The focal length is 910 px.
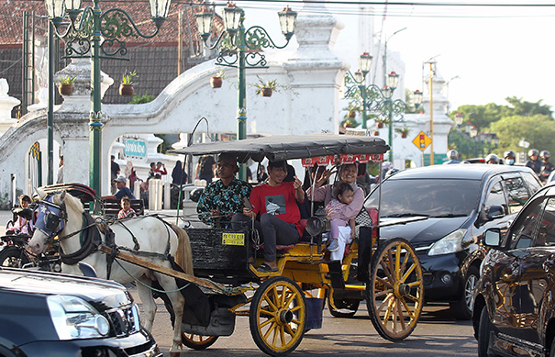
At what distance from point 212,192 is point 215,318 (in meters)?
1.51

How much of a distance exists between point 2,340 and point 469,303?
7541 mm

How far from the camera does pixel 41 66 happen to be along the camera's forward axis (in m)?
43.7

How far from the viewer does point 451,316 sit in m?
12.2

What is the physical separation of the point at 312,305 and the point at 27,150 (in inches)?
727

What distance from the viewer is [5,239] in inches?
507

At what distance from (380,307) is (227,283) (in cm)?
176

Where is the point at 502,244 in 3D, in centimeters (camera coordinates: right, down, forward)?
(196, 58, 790)

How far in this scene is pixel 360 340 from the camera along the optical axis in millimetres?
10266

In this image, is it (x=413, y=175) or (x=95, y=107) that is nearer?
(x=413, y=175)

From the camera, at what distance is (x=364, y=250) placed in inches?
402

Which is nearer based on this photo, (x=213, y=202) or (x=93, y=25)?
(x=213, y=202)

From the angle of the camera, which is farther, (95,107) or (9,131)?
(9,131)

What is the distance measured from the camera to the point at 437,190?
42.7ft

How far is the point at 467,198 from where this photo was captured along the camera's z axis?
1265 centimetres

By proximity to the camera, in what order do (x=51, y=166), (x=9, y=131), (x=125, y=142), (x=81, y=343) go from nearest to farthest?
(x=81, y=343) → (x=51, y=166) → (x=9, y=131) → (x=125, y=142)

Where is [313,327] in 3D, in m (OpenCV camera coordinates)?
(0.38, 1.58, 9.65)

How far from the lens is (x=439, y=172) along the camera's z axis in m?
13.4

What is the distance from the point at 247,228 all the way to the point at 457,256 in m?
3.51

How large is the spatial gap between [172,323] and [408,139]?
138 ft

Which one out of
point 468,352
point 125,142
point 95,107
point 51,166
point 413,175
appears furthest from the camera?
point 125,142

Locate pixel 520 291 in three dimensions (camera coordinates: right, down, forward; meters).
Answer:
(1.92, 0.89, 7.15)

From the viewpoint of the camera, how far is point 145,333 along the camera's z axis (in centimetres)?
645
